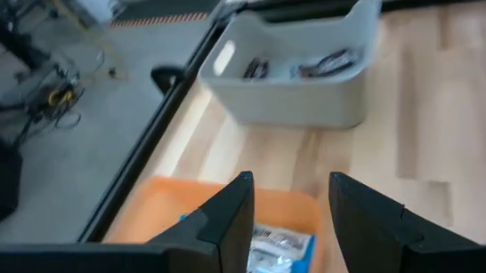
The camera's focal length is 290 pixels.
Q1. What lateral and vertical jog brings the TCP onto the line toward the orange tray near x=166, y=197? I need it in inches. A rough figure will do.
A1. left 4 inches and down 4 inches

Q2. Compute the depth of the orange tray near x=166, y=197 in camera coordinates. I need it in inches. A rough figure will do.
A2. 12 inches

